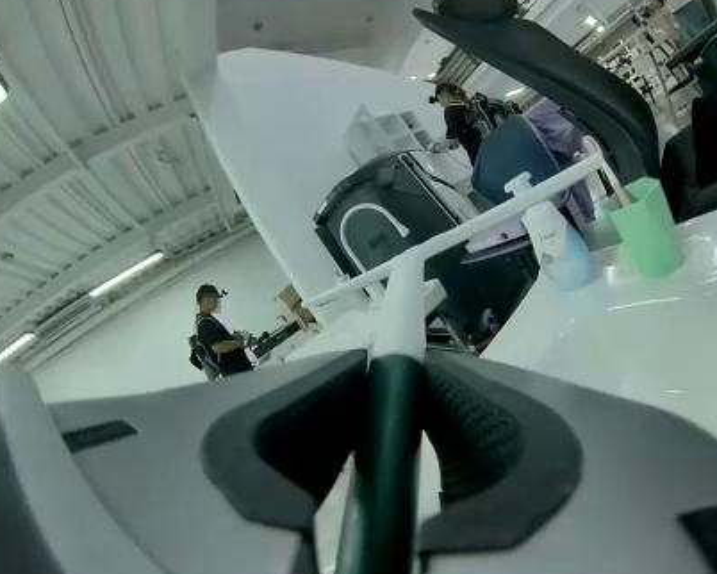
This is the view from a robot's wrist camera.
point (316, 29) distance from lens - 3.98 meters
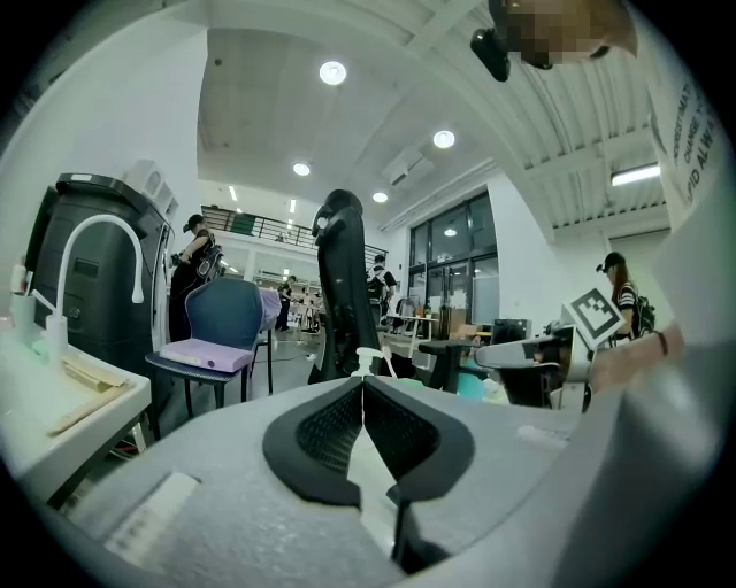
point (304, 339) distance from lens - 3.37 meters
